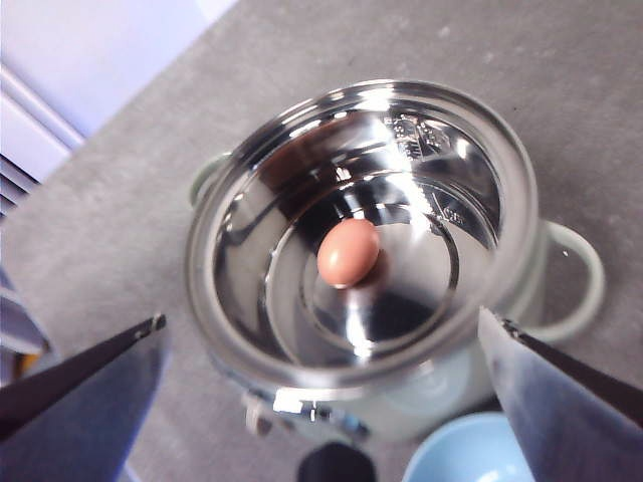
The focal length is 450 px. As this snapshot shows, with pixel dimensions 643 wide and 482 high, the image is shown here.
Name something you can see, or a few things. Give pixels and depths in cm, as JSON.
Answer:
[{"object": "exposed egg", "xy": [349, 252], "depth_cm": 33.5}]

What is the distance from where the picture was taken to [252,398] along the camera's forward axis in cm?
27.6

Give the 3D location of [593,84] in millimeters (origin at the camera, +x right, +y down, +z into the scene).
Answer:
(257, -152, 444)

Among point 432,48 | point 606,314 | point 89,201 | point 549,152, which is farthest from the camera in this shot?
point 89,201

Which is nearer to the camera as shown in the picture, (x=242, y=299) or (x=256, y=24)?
(x=242, y=299)

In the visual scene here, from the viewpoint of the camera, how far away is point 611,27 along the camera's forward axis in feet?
1.556

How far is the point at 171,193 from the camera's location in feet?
1.908

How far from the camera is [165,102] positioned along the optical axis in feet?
2.301

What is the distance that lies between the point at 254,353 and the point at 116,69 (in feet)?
4.132

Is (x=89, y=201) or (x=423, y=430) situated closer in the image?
(x=423, y=430)

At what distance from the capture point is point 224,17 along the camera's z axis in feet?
2.576

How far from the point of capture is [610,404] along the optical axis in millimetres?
84

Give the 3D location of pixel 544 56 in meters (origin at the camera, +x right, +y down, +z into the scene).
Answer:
(0.229, -0.196, 0.486)

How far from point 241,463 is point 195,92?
1.745 feet

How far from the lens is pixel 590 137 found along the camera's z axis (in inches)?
16.37

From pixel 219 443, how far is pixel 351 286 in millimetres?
175

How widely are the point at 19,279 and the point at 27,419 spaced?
0.629m

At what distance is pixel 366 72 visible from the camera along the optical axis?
22.63 inches
